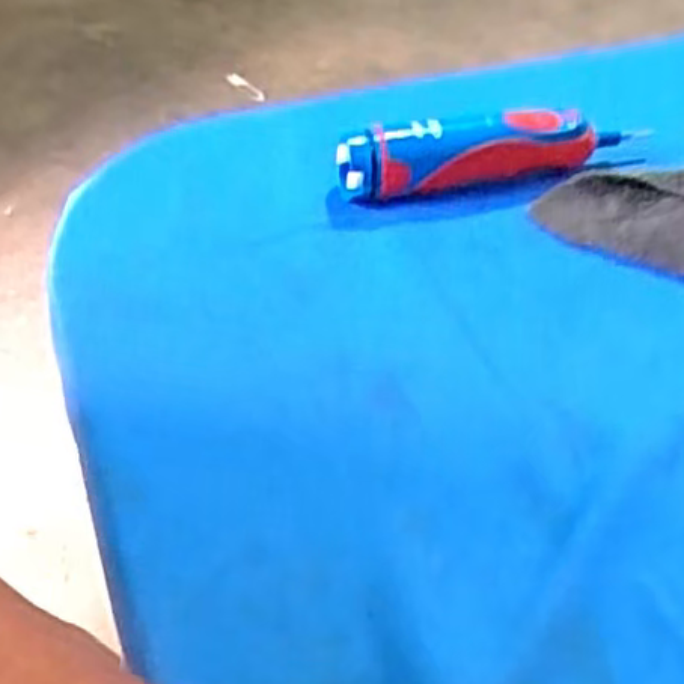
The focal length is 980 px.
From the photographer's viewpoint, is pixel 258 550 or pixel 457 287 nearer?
pixel 258 550

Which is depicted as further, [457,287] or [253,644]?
[457,287]

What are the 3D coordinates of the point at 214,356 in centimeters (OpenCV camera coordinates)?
(-5.7, 0.8, 43.5)

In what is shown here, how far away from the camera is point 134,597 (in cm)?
35.9

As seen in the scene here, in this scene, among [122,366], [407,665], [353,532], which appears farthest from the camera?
[122,366]

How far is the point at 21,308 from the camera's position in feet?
4.145

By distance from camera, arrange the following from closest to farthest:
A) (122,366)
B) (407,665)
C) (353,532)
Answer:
(407,665)
(353,532)
(122,366)

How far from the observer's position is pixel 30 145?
57.33 inches

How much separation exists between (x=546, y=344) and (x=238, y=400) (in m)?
0.139

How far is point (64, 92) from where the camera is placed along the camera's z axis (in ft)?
5.189

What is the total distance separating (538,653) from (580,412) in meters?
0.115

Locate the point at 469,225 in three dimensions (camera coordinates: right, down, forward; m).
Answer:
(0.061, -0.054, 0.491)

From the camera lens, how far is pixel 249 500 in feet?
1.273

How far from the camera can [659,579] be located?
0.380 meters

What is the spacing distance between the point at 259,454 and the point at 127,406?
62 millimetres

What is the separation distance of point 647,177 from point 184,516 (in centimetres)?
29.0

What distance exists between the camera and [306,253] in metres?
0.474

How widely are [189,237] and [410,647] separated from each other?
0.225 m

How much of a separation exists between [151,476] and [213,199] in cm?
15.6

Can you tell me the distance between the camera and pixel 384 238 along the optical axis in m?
0.483

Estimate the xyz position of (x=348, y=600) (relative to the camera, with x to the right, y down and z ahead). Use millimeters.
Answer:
(2, 98, 364)

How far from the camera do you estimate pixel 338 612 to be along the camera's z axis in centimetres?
36.1
